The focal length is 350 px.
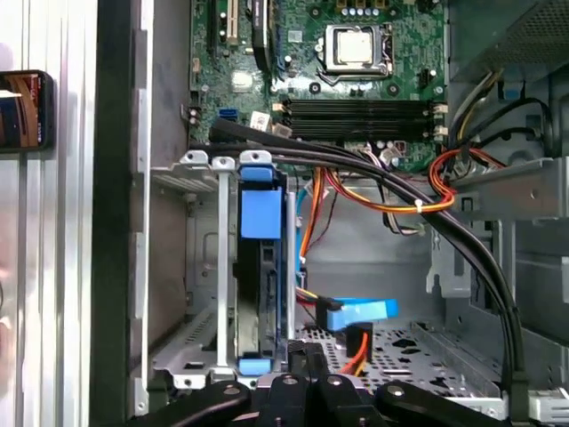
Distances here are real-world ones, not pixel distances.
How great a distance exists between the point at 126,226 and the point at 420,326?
0.283 metres

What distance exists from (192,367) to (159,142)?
164mm

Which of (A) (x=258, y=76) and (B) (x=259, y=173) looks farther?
(A) (x=258, y=76)

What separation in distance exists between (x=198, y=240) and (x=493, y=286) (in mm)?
251

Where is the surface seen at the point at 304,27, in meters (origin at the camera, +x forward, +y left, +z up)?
(0.337, -0.019, 0.184)

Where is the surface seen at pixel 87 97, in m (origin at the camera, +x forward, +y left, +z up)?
(0.355, 0.201, 0.123)

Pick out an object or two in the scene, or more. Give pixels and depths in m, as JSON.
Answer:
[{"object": "disk", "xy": [260, 267], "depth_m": 0.196}]

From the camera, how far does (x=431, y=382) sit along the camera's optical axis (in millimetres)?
222

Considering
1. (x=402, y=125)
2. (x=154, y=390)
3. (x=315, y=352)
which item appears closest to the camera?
(x=315, y=352)

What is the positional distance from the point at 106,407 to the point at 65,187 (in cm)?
25.6

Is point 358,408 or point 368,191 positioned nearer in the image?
point 358,408

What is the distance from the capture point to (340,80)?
0.334m

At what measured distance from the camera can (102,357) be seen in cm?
17.4

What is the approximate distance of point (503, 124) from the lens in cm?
34.2

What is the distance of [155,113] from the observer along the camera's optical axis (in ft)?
0.853

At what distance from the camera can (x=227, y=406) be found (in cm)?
9.7

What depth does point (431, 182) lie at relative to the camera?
0.294 metres

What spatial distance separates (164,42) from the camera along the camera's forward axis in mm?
277
